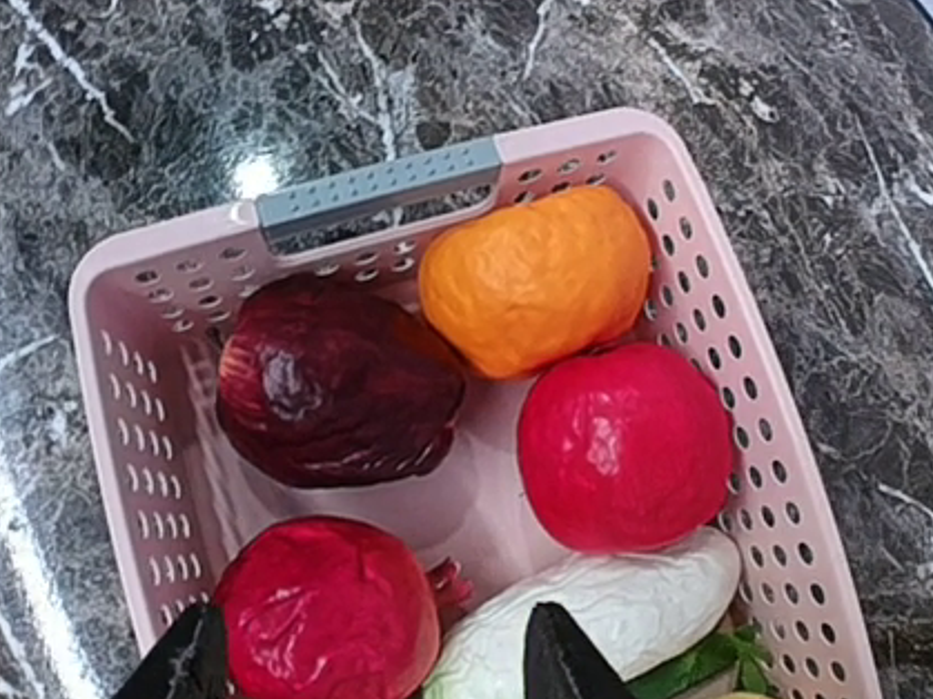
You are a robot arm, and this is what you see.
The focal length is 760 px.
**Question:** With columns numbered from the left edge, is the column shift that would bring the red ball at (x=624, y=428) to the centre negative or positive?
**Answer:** negative

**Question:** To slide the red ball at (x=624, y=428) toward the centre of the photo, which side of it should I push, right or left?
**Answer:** right

